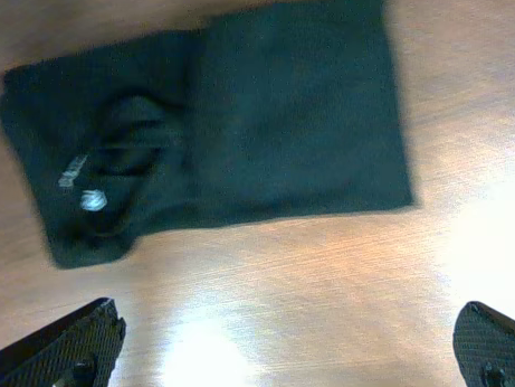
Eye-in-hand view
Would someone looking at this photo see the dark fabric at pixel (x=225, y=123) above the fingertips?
Yes.
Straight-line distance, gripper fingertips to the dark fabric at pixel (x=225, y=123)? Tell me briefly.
Close to 20 cm.
